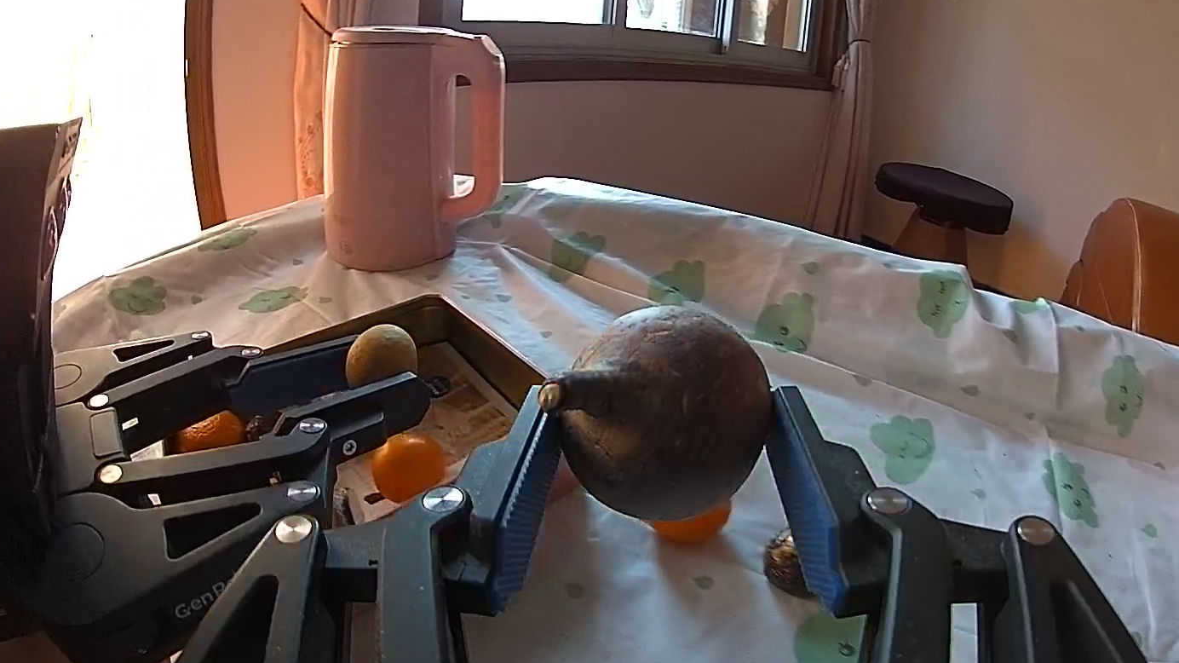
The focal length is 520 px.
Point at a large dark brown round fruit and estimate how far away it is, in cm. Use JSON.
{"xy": [665, 408], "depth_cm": 9.4}
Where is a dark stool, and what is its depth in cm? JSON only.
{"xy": [954, 204], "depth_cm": 170.2}
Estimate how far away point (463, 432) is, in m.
0.263
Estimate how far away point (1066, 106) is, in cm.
166.4
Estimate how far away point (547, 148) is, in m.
1.365
